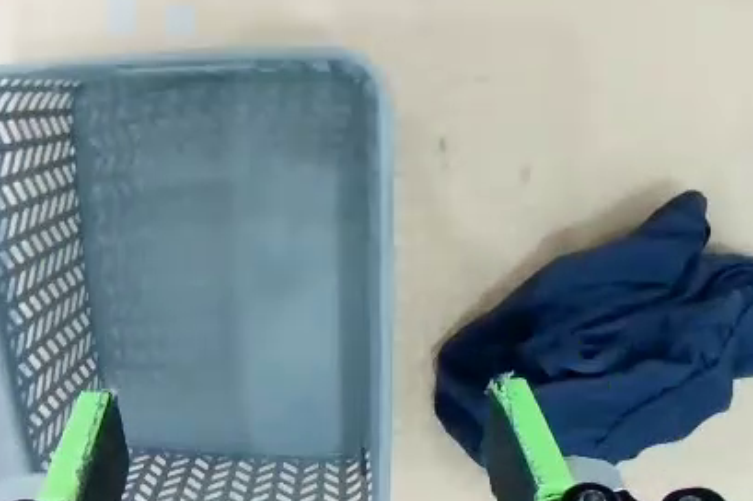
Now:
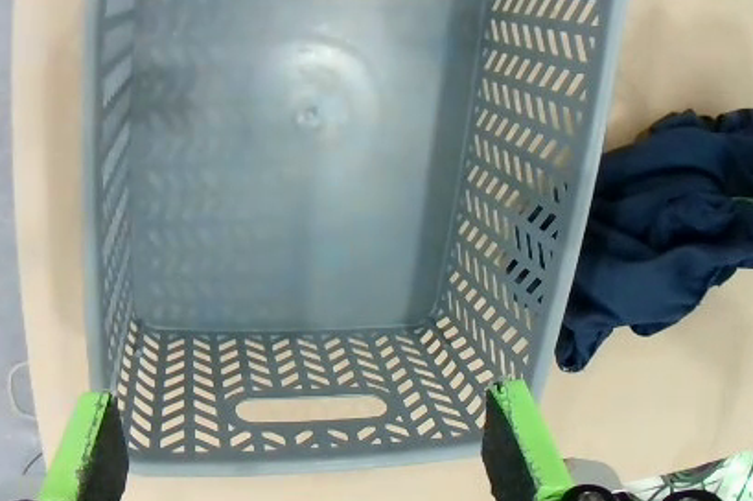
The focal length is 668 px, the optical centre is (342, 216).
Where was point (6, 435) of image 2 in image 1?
out of view
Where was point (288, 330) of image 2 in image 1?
[236, 452]
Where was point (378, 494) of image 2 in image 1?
out of view
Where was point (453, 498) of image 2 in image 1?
out of view
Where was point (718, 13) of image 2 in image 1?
[656, 131]
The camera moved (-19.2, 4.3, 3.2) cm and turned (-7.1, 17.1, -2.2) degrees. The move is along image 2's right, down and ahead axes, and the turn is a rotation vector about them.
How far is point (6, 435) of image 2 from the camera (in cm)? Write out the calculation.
In image 1: out of view, so can't triangulate
Estimated depth ~ 136.0 cm
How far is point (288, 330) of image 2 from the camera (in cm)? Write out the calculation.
In image 1: (236, 452)
Lens distortion: too large to triangulate
Estimated depth ~ 42.3 cm
